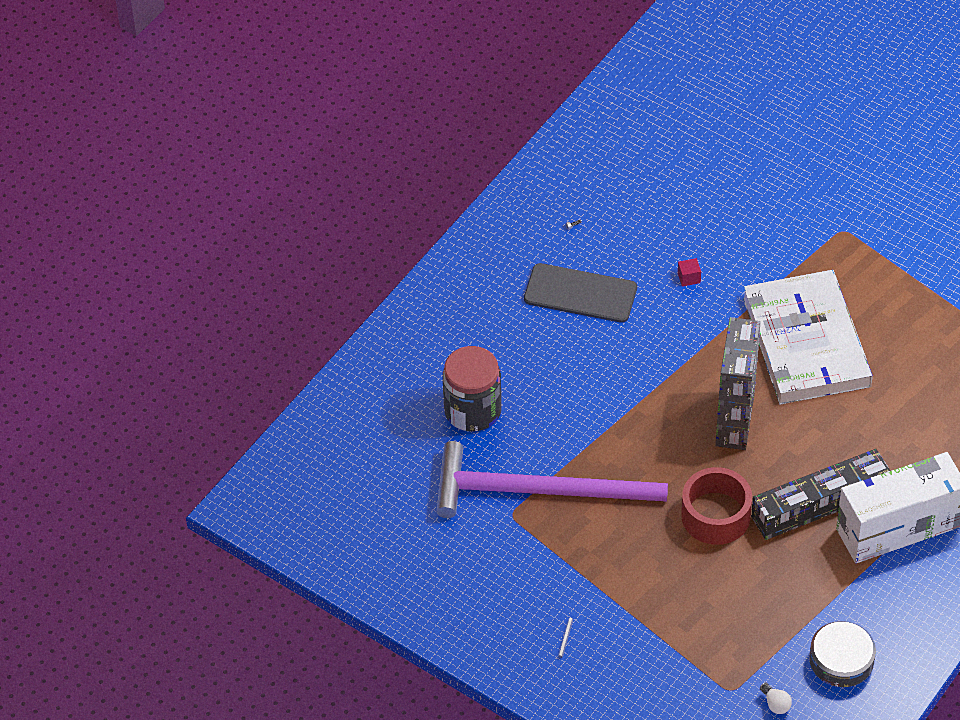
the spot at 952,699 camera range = 5.10 metres.
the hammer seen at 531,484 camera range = 4.23 metres.
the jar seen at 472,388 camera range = 4.23 metres.
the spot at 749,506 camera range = 4.17 metres.
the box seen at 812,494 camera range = 4.17 metres.
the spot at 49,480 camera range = 5.40 metres.
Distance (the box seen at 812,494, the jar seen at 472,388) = 0.48 metres.
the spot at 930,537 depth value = 4.19 metres.
